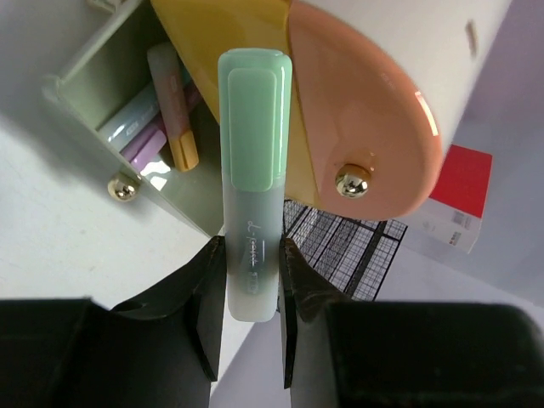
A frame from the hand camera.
[INFO] camera-to-box at column 450, row 216 distance: 37.5cm.
[INFO] the pale green marker measured width: 2.3cm.
[INFO] nearer to lens (the drawer / the pale green marker): The pale green marker.
